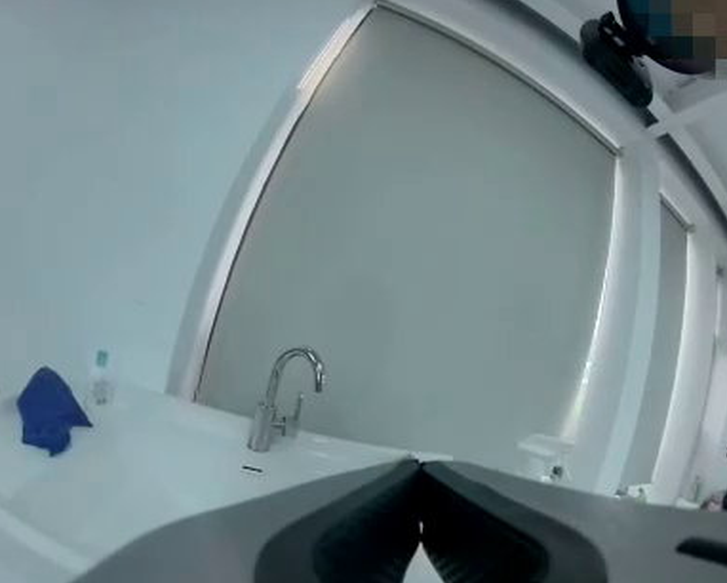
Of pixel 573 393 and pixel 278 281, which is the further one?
pixel 573 393

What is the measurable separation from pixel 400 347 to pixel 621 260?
1.277 metres

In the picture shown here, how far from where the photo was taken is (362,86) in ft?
3.350

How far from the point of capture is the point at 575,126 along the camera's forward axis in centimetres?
124.5

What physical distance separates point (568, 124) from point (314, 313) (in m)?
1.632

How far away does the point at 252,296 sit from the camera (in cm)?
87.0

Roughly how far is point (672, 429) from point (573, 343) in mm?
1300

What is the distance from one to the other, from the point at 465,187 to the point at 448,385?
0.757m

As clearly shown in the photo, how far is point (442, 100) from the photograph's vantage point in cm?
107.9

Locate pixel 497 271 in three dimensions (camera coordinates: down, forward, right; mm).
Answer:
(-86, 1031, 514)

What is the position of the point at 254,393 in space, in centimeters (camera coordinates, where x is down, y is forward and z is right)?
(30.1, 83.3, -34.0)

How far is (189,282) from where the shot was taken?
68.3 cm

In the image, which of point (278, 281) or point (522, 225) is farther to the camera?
point (522, 225)

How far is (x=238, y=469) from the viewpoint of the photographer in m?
0.521

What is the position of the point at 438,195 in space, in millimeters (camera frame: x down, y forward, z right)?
(-361, 1018, 268)

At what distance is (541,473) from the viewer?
32.0cm

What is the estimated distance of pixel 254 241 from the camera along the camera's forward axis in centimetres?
89.1

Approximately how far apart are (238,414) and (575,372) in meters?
1.397

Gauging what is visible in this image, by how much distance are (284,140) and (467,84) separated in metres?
0.855

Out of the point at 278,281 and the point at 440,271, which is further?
the point at 440,271

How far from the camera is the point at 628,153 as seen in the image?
4.031 ft
